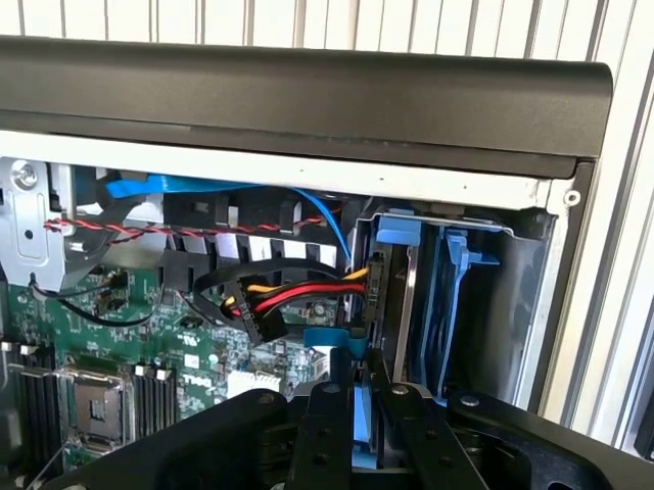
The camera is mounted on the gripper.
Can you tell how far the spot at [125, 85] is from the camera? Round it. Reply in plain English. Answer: That's 15 centimeters.
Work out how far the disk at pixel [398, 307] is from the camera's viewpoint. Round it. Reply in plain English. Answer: 17 centimeters.
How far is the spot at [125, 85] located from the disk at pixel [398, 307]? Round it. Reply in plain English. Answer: Best guess: 14 centimeters.
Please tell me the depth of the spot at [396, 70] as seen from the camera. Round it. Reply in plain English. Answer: Estimated at 13 centimeters.
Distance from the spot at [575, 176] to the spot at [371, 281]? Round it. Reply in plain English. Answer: Somewhere around 8 centimeters.
